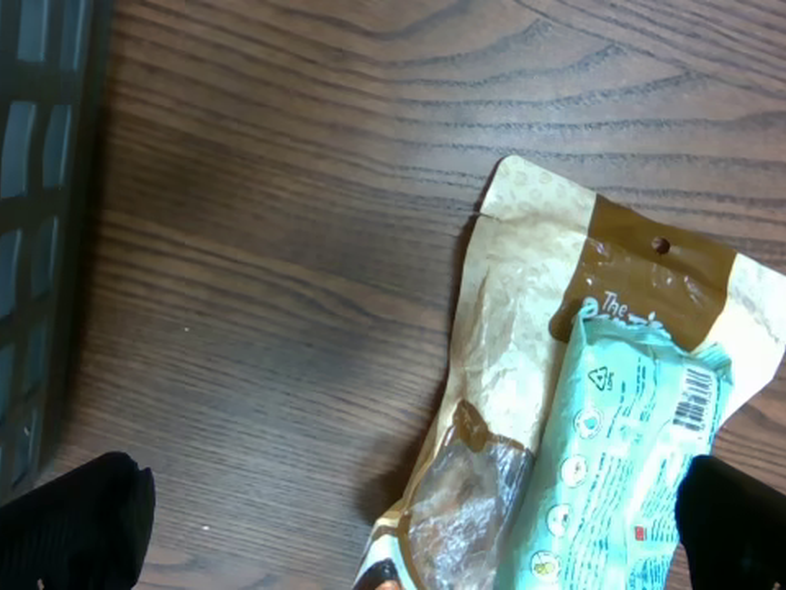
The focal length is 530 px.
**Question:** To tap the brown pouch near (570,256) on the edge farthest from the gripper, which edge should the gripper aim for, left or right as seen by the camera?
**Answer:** right

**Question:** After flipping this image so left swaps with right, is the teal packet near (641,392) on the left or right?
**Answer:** left

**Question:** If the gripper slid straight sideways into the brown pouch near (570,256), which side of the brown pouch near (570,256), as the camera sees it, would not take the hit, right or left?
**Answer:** right

